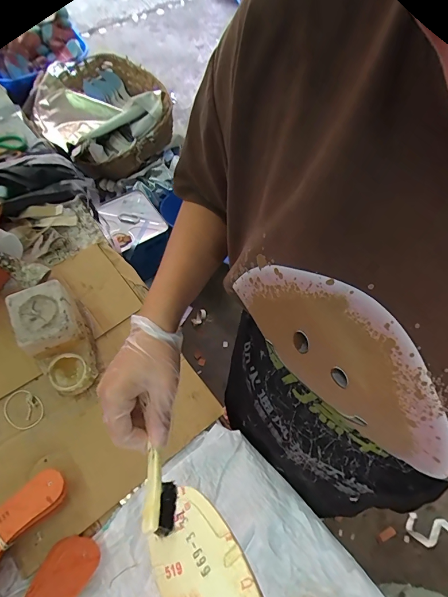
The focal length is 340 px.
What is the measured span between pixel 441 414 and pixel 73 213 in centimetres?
89.6

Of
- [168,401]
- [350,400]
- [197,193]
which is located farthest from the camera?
[197,193]

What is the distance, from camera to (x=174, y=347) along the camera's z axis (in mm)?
357

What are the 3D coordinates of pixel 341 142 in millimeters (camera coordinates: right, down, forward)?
(70, -94, 205)

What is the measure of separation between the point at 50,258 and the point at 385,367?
2.724 ft

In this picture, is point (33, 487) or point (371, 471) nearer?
point (371, 471)

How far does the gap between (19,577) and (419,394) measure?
70.0 cm

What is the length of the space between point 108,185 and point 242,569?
1.544 m

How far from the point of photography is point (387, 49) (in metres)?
0.180

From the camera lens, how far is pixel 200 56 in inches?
78.87

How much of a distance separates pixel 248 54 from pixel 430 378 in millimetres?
236

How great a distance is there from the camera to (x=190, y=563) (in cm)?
27.3

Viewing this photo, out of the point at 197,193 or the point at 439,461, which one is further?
the point at 197,193

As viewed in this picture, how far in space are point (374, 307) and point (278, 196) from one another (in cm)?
10.2

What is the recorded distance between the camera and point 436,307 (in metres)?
0.195

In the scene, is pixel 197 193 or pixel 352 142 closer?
pixel 352 142

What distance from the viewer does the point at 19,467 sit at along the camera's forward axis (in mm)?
636

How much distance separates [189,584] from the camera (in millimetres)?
268

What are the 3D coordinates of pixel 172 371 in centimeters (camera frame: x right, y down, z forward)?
(-5.1, 7.1, 33.6)

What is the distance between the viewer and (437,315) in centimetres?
19.5

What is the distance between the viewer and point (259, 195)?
0.283 metres

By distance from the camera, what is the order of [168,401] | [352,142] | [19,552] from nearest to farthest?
[352,142] < [168,401] < [19,552]

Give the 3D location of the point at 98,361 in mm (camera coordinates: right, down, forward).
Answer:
(-268, 135, 730)
